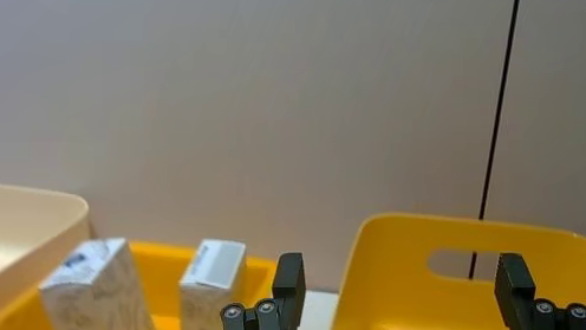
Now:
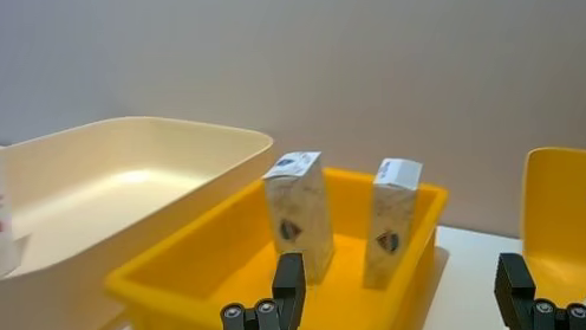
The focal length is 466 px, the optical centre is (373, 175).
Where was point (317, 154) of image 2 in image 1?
[119, 243]
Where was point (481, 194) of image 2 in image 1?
[327, 254]
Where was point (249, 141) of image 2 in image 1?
[61, 206]
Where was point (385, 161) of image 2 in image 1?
[203, 245]
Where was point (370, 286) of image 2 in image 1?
out of view
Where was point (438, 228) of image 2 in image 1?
hidden
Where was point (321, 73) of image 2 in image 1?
[140, 130]
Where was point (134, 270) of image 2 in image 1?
out of view
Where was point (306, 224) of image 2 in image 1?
out of view
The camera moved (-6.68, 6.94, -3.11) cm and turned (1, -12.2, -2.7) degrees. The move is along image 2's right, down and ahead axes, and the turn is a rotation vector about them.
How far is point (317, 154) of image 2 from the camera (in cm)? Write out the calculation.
Match in image 1: (119, 243)
Lens distortion: small
Corrected for the turn = (119, 243) rotated by (-1, 12.2, 2.7) degrees = (233, 236)
Disparity in x = 233 - 317 = -84 px
Pixels from centre = 233 - 373 = -140 px
Depth = (focal length * move right - pixels from centre * move ahead) / disparity = (466 * (-6.68) - (-140) * (-3.11)) / (-84) = (-3112.88 - 435.4) / (-84) = -3548.28 / (-84) = 42.2 cm
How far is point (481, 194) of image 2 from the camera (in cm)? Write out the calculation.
Match in image 1: (327, 254)
Lens distortion: small
Corrected for the turn = (327, 254) rotated by (-1, 12.2, 2.7) degrees = (423, 263)
Disparity in y = 263 - 194 = 69 px
Pixels from centre = 263 - 175 = 88 px
Depth = (focal length * move down - pixels from centre * move ahead) / disparity = (466 * 6.94 - 88 * (-3.11)) / 69 = (3234.04 - (-273.68)) / 69 = 3507.72 / 69 = 50.8 cm
